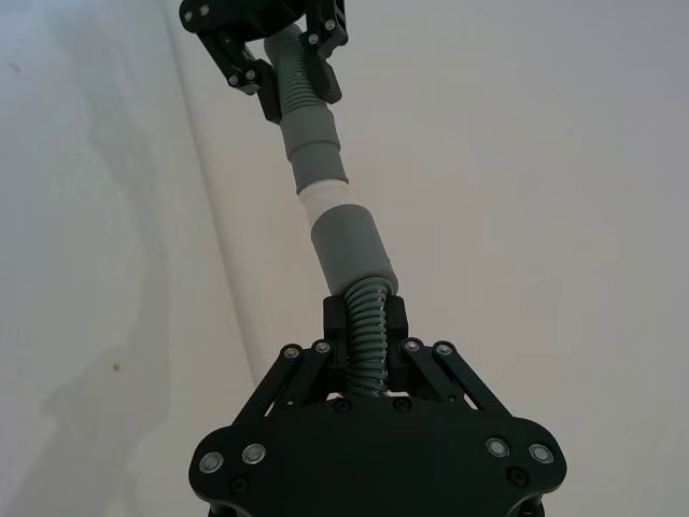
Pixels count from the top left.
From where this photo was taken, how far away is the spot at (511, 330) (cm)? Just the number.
43.1
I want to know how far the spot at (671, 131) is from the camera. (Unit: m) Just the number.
0.464
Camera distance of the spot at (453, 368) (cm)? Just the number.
14.2
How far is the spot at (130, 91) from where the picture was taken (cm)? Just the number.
43.1
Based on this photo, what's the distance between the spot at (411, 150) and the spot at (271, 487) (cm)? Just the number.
46.1
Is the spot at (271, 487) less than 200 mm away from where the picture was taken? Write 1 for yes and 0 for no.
1
